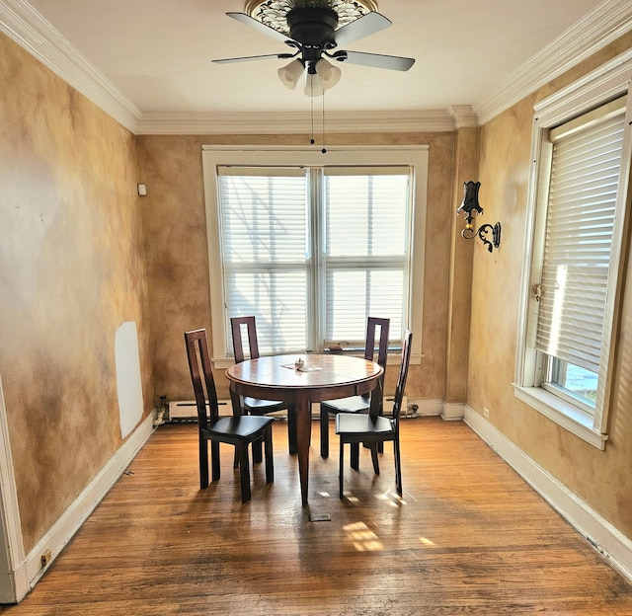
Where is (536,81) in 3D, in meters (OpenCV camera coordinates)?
(1.44, -1.47, 2.65)

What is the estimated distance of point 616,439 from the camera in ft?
6.70

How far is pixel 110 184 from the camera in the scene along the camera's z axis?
3018 mm

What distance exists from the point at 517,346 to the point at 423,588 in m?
1.73

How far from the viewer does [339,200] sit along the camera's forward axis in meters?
3.76

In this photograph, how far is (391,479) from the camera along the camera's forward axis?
2.83 metres

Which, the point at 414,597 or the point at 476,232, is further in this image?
the point at 476,232

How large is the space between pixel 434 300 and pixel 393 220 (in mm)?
849

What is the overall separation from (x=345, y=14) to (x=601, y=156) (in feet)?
5.04

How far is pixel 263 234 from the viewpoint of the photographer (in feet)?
12.4

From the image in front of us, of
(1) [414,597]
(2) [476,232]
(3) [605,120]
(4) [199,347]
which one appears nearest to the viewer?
(1) [414,597]

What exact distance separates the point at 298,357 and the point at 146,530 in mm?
1468

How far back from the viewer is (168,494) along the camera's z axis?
8.84 feet

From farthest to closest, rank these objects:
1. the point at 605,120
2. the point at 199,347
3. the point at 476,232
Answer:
the point at 476,232 > the point at 199,347 > the point at 605,120

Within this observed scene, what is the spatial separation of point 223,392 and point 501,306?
102 inches

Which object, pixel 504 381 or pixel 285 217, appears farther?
pixel 285 217

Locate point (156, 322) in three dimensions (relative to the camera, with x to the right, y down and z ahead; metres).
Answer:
(-1.48, 0.13, 3.80)

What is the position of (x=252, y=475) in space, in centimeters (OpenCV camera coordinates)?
(-45, 119, 291)

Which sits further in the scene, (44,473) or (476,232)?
(476,232)

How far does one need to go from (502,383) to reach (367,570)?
71.6 inches

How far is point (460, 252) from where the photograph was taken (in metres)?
3.69

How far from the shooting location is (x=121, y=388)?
122 inches

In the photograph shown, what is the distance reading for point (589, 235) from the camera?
2.28 m
